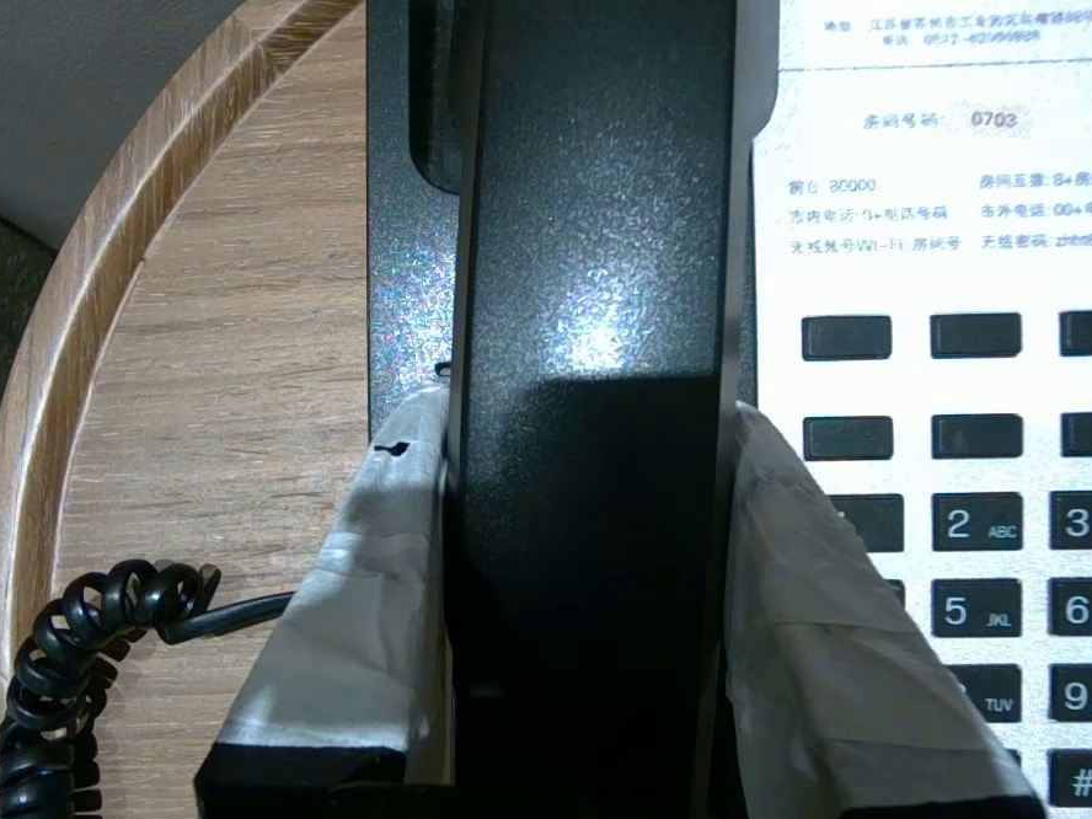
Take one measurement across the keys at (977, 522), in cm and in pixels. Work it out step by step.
Real size ≈ 1.5 cm
Edges: (932, 522), (1021, 522)
Size in pixels = 1021 - 932 = 89 px
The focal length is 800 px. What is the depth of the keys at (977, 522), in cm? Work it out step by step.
Distance = focal length × real size / size in pixels = 800 × 1.5 / 89 = 13.5 cm
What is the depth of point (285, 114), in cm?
20.1
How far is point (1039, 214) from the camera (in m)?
0.135
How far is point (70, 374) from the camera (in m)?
0.193
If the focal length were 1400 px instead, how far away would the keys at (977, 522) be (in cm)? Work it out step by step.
Distance = focal length × real size / size in pixels = 1400 × 1.5 / 89 = 23.6 cm
